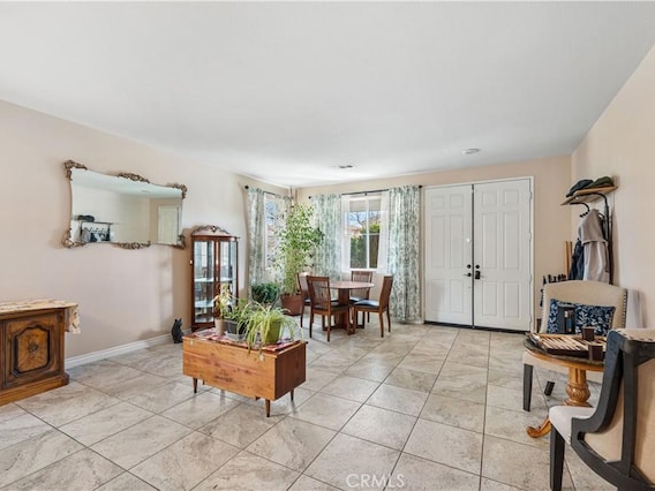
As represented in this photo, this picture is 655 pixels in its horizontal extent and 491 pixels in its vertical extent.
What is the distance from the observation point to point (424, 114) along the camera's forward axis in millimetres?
3062

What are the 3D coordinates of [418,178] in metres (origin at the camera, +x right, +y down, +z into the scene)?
(1.62, -1.20, 5.46)

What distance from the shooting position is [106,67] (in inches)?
93.7

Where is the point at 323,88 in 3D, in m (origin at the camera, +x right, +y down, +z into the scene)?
(-0.03, -1.31, 2.59)

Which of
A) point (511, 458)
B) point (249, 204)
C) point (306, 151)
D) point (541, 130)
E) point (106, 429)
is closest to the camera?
point (511, 458)

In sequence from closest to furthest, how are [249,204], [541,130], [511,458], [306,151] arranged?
[511,458] → [541,130] → [306,151] → [249,204]

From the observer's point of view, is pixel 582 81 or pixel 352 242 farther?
pixel 352 242

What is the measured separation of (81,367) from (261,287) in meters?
2.62

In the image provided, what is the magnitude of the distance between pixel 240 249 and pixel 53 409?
130 inches

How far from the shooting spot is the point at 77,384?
303 cm

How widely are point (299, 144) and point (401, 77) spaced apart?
1846mm

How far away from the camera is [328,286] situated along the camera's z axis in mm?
4429

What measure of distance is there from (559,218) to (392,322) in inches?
121

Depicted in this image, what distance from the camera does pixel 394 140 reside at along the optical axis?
378 centimetres

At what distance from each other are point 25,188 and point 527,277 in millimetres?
6209

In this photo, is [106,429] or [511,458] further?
[106,429]

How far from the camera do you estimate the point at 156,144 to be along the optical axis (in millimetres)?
4119

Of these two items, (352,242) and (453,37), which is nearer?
(453,37)

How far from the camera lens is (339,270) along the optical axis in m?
6.17

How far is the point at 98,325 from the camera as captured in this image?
3671 millimetres

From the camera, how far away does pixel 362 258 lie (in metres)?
6.03

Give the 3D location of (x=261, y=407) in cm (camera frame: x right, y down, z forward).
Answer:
(-54, 133, 257)

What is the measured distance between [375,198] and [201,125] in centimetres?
340
